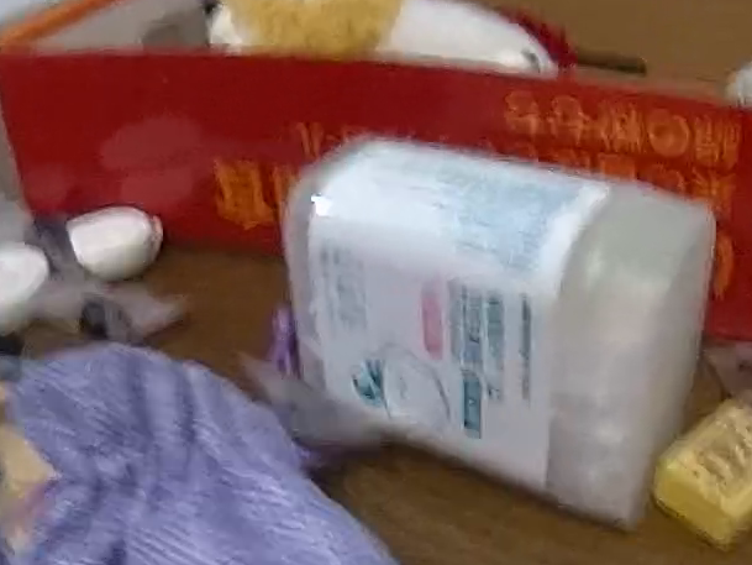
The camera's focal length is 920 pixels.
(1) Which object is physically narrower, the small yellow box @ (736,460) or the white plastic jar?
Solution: small yellow box
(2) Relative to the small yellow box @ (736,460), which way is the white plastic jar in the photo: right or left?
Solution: left
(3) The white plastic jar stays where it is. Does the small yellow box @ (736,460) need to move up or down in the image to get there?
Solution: up
